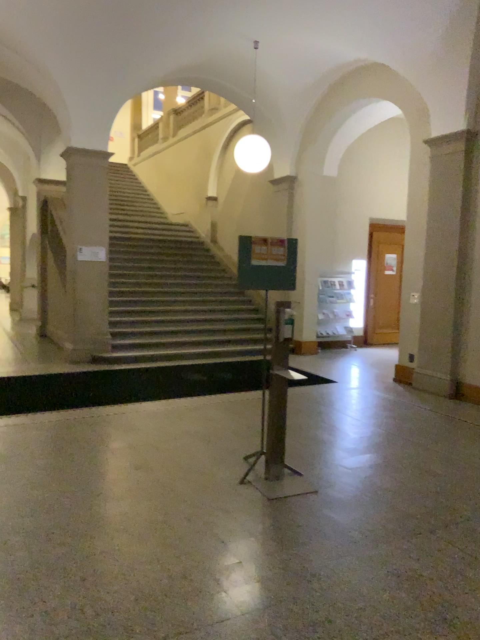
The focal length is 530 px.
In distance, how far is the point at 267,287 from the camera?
160 inches

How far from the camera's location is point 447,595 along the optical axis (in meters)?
2.62

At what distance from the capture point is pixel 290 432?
4.97m

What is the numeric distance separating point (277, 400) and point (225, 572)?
4.43 feet

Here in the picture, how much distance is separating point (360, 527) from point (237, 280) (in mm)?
1906

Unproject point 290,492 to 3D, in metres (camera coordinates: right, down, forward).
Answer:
(0.36, 1.25, 3.72)

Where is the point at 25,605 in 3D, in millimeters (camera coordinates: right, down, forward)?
(-982, 1340, 2449)

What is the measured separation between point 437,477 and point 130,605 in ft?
8.47

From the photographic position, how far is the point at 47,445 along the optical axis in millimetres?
4551

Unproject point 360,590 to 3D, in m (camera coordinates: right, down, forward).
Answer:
(0.60, 1.37, 2.64)

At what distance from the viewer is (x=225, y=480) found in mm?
3926

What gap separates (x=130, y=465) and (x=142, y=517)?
35.5 inches

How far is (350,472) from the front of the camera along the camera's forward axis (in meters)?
4.11

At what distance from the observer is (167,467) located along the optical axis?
4.14 meters

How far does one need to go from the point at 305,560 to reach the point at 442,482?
62.7 inches

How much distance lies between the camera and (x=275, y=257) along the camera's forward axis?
404 centimetres

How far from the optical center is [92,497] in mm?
3564
